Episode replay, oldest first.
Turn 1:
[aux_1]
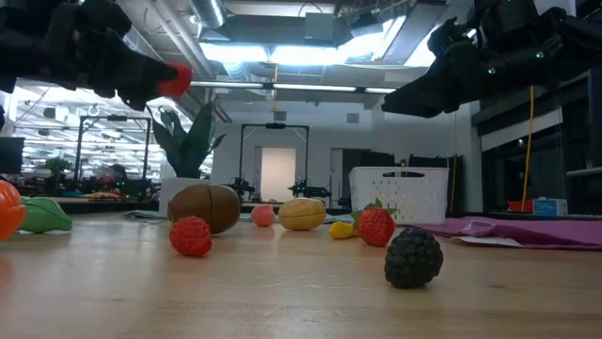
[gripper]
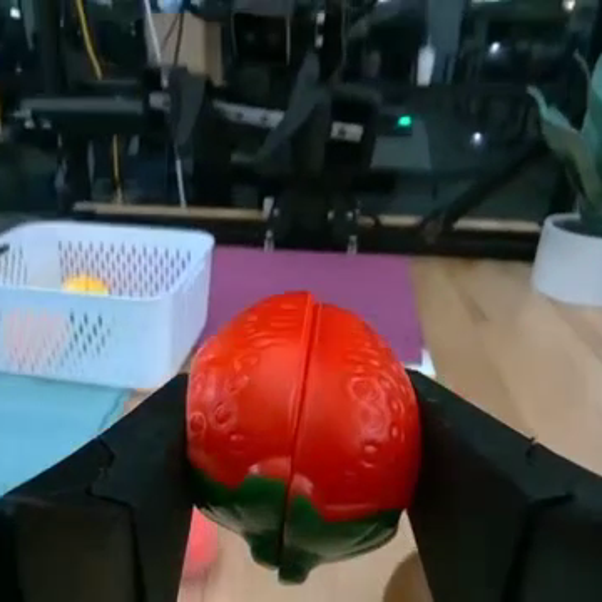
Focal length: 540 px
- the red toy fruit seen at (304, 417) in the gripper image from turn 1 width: 4 cm
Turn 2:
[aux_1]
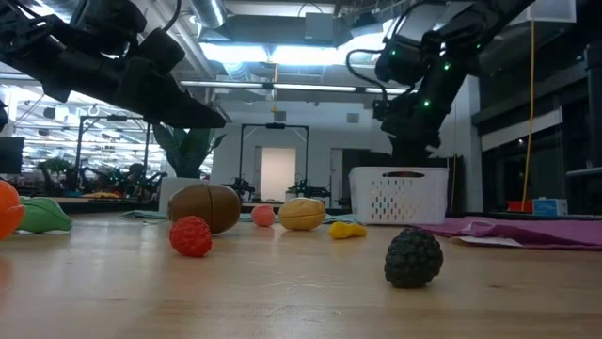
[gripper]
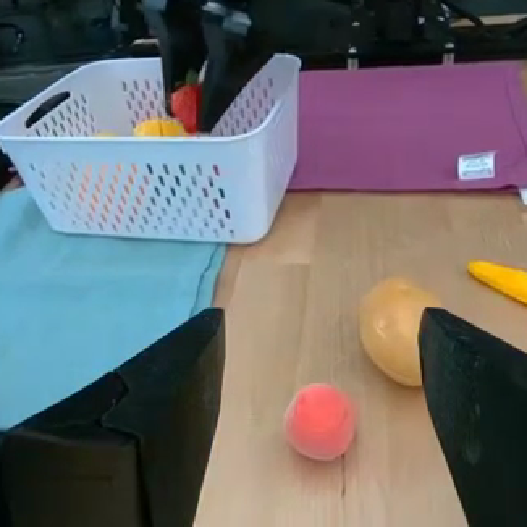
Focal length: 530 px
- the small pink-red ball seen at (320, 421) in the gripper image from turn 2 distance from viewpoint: 22 cm
